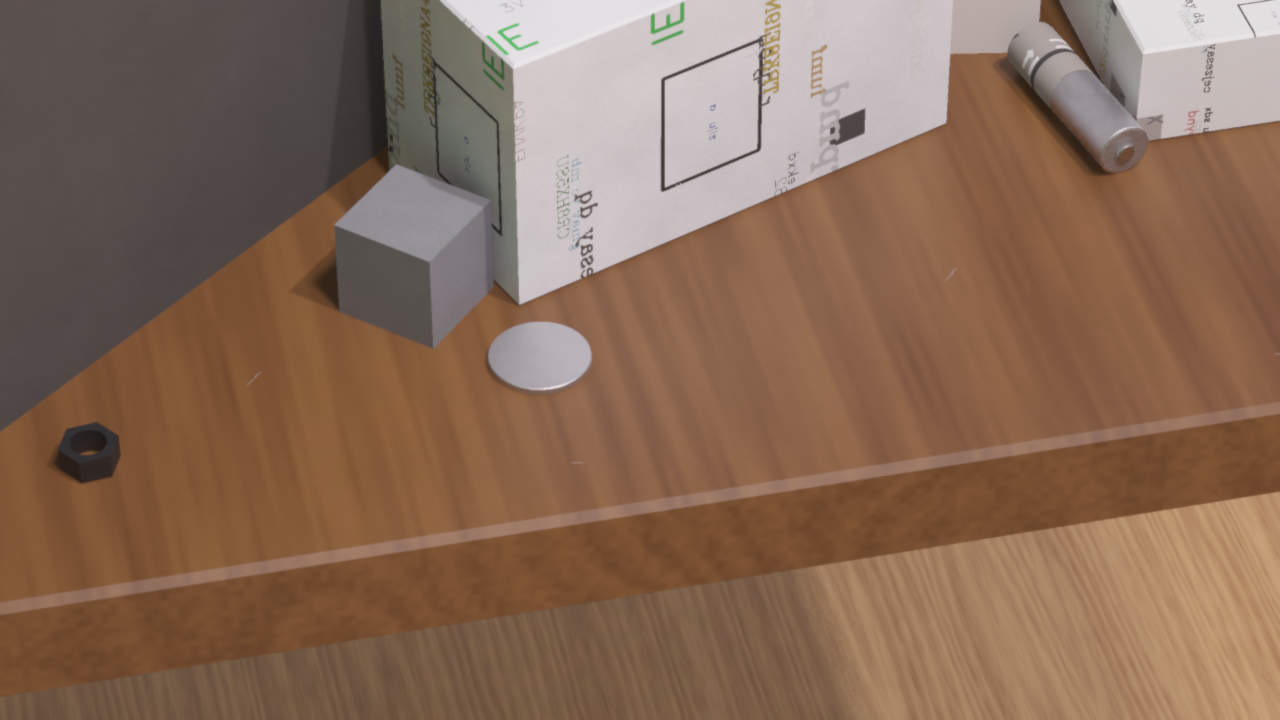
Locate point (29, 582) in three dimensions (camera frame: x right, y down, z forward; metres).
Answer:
(-0.140, 0.051, 0.990)

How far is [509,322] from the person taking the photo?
1.060 metres

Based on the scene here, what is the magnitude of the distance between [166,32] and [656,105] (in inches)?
4.79

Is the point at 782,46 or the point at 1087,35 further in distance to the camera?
the point at 1087,35

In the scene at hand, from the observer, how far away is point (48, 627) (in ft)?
3.252

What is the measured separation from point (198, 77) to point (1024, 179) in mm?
216

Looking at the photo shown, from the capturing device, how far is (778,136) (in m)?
1.084

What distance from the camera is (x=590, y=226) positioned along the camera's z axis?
1.063 metres

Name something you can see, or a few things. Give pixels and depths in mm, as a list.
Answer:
- nut (86, 443): 1023 mm
- battery (1077, 97): 1107 mm

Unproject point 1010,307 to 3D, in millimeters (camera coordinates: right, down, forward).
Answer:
(91, -13, 1064)

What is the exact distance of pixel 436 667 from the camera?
1.862 meters

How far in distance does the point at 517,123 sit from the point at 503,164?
1.7 cm

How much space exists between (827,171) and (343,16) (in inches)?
5.15

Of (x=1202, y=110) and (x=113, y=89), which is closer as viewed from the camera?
(x=113, y=89)

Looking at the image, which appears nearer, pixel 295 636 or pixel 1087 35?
pixel 295 636

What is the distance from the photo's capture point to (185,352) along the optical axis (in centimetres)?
105.1

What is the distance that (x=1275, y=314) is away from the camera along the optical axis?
106.2cm

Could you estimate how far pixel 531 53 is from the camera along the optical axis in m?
1.019
